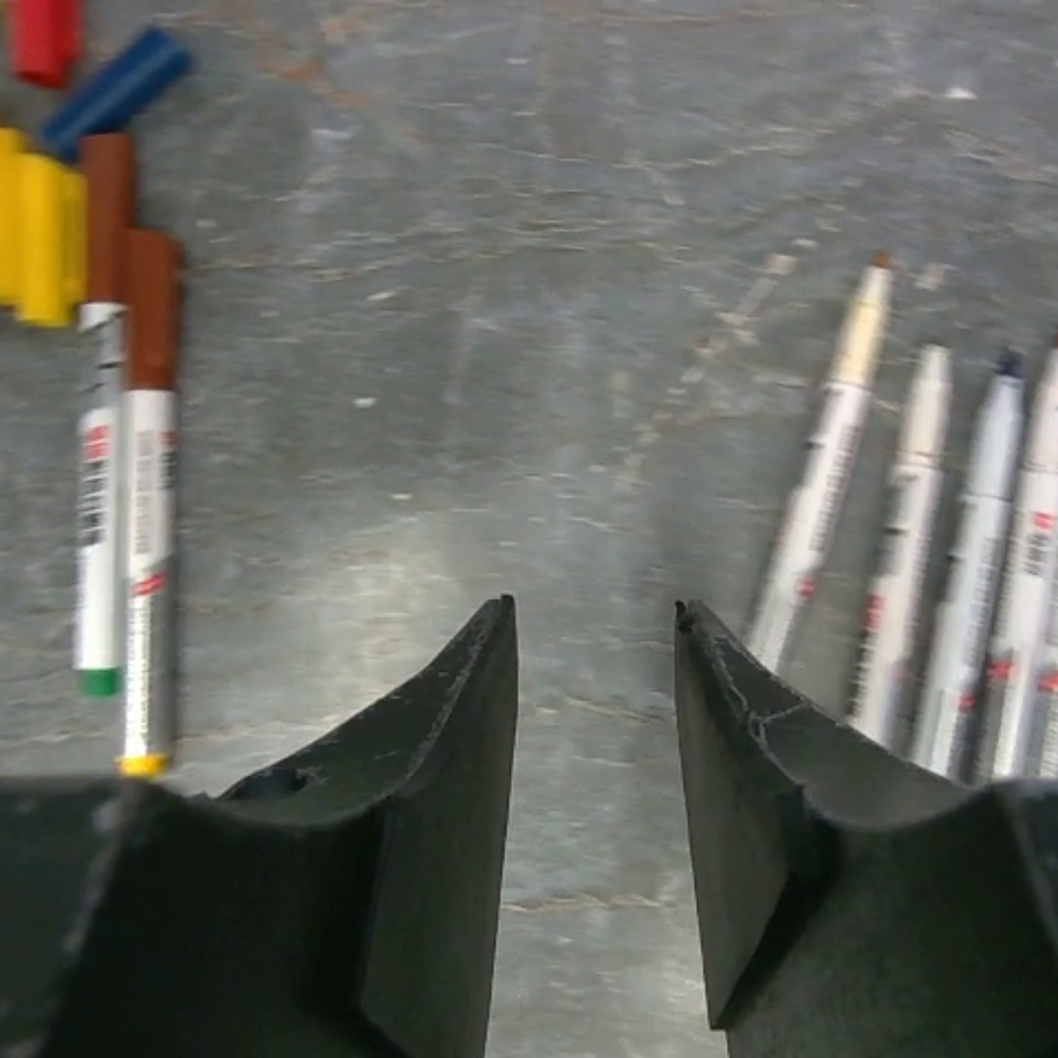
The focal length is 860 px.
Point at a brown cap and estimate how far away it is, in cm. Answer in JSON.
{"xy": [109, 159], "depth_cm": 21.2}
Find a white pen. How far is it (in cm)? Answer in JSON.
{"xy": [805, 541], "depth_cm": 20.4}
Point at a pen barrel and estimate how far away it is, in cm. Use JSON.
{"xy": [148, 748], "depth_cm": 22.2}
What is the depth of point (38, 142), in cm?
22.4
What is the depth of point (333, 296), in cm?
21.9
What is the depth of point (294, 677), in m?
0.222
